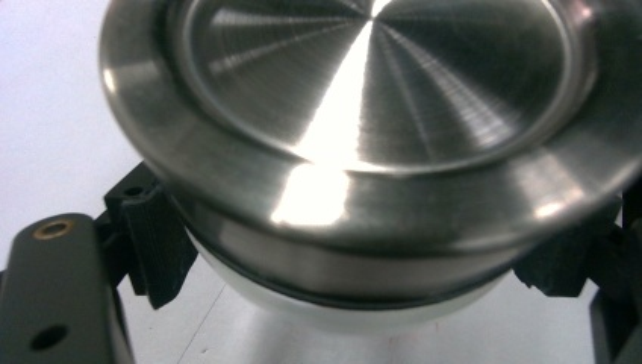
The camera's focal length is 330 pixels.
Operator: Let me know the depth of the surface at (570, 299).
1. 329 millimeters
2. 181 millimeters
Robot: 2
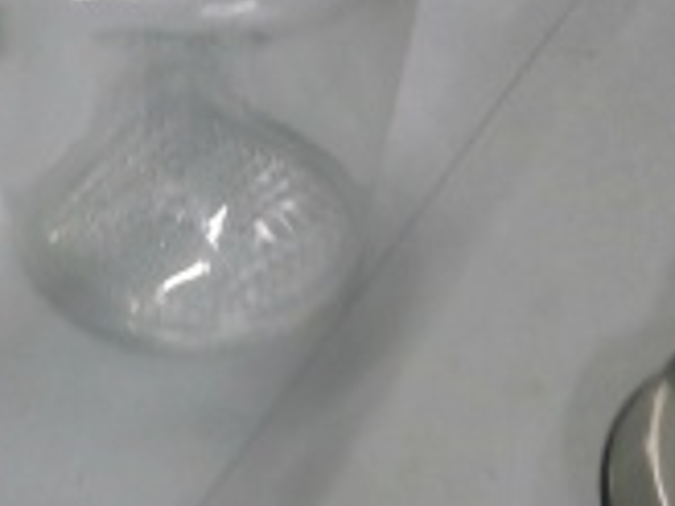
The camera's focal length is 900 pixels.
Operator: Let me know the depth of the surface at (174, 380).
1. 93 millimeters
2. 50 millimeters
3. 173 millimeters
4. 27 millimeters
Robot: 3
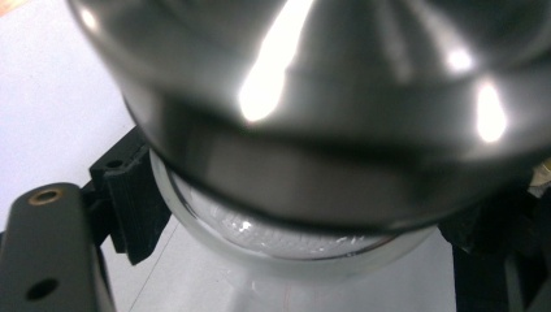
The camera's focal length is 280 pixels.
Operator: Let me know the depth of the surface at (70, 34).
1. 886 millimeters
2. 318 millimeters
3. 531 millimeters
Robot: 2
